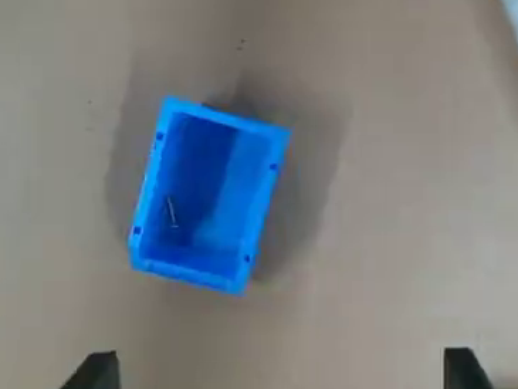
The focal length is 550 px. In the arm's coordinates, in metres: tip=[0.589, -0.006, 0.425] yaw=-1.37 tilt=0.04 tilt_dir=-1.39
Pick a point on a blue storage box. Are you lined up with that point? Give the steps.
Blue storage box: pixel (206, 198)
Going straight down, the gripper lands at: (293, 165)
Error right in the picture ≈ -0.091 m
Error up in the picture ≈ -0.031 m
Picture right, in the arm's axes = (cos(yaw), sin(yaw)) = (cos(-1.37), sin(-1.37)) = (0.199, -0.980)
Picture up, in the arm's axes = (-sin(yaw), cos(yaw)) = (0.980, 0.199)
Move = error right * picture right + error up * picture up = -0.091 * (0.199, -0.980) + (-0.031) * (0.980, 0.199) = (-0.048, 0.083) m
New position = tip + move = (0.589, -0.006) + (-0.048, 0.083) = (0.541, 0.077) m
Length of the move = sqrt((-0.048)^2 + 0.083^2) = 0.096 m
Lined up (within 0.02 m)? 0.096 >= 0.02, so no
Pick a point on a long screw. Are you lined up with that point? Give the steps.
Long screw: pixel (171, 210)
Going straight down, the gripper lands at: (293, 165)
Error right in the picture ≈ -0.126 m
Error up in the picture ≈ -0.043 m
Picture right, in the arm's axes = (cos(yaw), sin(yaw)) = (cos(-1.37), sin(-1.37)) = (0.199, -0.980)
Picture up, in the arm's axes = (-sin(yaw), cos(yaw)) = (0.980, 0.199)
Move = error right * picture right + error up * picture up = -0.126 * (0.199, -0.980) + (-0.043) * (0.980, 0.199) = (-0.067, 0.115) m
New position = tip + move = (0.589, -0.006) + (-0.067, 0.115) = (0.522, 0.109) m
Length of the move = sqrt((-0.067)^2 + 0.115^2) = 0.133 m
Lined up (within 0.02 m)? 0.133 >= 0.02, so no
